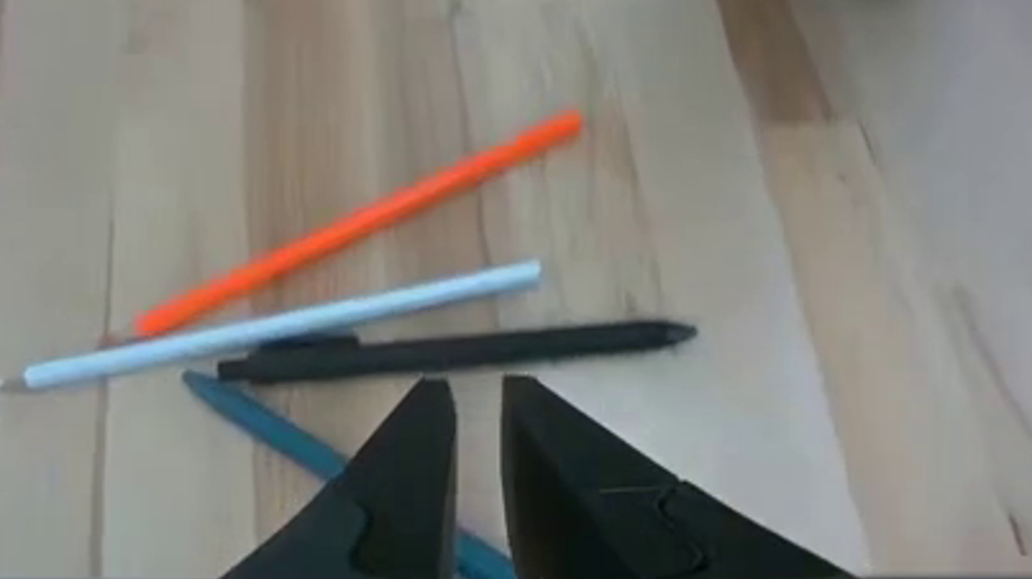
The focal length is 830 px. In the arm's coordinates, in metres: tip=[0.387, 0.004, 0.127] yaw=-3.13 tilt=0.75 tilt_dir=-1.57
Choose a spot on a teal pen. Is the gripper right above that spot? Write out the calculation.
Teal pen: at (482, 562)
Spot straight below the gripper: (426, 512)
Offset right in the picture ≈ 0.016 m
Offset up in the picture ≈ -0.014 m
Picture right, in the arm's axes = (cos(yaw), sin(yaw)) = (cos(-3.13), sin(-3.13)) = (-1.000, -0.012)
Picture up, in the arm's axes = (-sin(yaw), cos(yaw)) = (0.012, -1.000)
Move = offset right × picture right + offset up × picture up = 0.016 × (-1.000, -0.012) + (-0.014) × (0.012, -1.000) = (-0.016, 0.014) m
Goal = tip + move = (0.387, 0.004) + (-0.016, 0.014) = (0.371, 0.018) m
Length of the move = √((-0.016)² + 0.014²) = 0.021 m
Lined up (within 0.02 m)? 0.021 ≥ 0.02, so no
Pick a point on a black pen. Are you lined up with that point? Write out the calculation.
Black pen: at (334, 359)
Spot straight below the gripper: (426, 512)
Offset right in the picture ≈ -0.027 m
Offset up in the picture ≈ 0.043 m
Picture right, in the arm's axes = (cos(yaw), sin(yaw)) = (cos(-3.13), sin(-3.13)) = (-1.000, -0.012)
Picture up, in the arm's axes = (-sin(yaw), cos(yaw)) = (0.012, -1.000)
Move = offset right × picture right + offset up × picture up = -0.027 × (-1.000, -0.012) + 0.043 × (0.012, -1.000) = (0.028, -0.043) m
Goal = tip + move = (0.387, 0.004) + (0.028, -0.043) = (0.415, -0.039) m
Length of the move = √(0.028² + (-0.043)²) = 0.051 m
Lined up (within 0.02 m)? 0.051 ≥ 0.02, so no
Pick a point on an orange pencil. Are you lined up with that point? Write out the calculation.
Orange pencil: at (385, 211)
Spot straight below the gripper: (426, 512)
Offset right in the picture ≈ -0.013 m
Offset up in the picture ≈ 0.094 m
Picture right, in the arm's axes = (cos(yaw), sin(yaw)) = (cos(-3.13), sin(-3.13)) = (-1.000, -0.012)
Picture up, in the arm's axes = (-sin(yaw), cos(yaw)) = (0.012, -1.000)
Move = offset right × picture right + offset up × picture up = -0.013 × (-1.000, -0.012) + 0.094 × (0.012, -1.000) = (0.014, -0.094) m
Goal = tip + move = (0.387, 0.004) + (0.014, -0.094) = (0.401, -0.090) m
Length of the move = √(0.014² + (-0.094)²) = 0.095 m
Lined up (within 0.02 m)? 0.095 ≥ 0.02, so no
